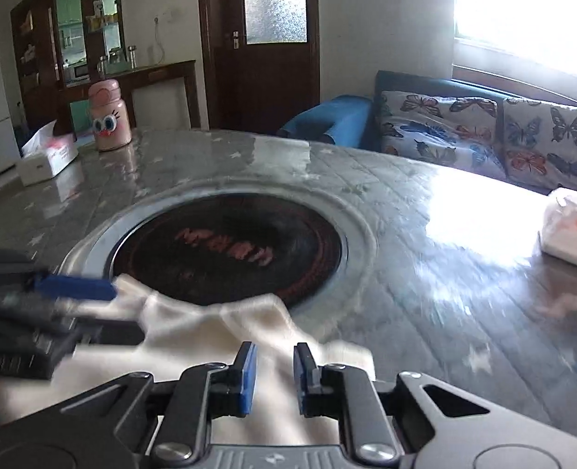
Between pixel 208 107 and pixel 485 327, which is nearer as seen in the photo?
pixel 485 327

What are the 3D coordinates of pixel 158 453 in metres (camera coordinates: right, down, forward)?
(-0.023, 0.039, 0.050)

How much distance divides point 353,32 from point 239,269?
1906 mm

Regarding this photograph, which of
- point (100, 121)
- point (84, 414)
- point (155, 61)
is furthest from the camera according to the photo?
point (155, 61)

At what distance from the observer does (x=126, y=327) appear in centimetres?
16.6

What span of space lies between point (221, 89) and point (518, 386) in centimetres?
259.9

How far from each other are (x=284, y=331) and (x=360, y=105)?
5.127ft

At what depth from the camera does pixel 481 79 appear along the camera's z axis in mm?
1705

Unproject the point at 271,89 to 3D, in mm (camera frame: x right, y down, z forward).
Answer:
(-114, -1017, 2282)

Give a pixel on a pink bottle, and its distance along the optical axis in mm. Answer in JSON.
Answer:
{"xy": [109, 114], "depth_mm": 622}

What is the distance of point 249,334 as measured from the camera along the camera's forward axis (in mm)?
197

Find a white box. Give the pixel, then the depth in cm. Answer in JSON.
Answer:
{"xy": [48, 159], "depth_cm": 52.3}

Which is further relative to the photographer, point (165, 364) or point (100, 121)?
point (100, 121)

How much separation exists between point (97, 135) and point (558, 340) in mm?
814

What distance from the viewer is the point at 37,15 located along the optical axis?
107.97 inches

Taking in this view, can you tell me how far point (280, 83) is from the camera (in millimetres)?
2231

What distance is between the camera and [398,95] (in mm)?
1611

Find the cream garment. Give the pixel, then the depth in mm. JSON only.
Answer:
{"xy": [228, 331], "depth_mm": 199}

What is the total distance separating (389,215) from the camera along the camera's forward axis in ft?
1.242

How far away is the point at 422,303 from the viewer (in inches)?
10.08
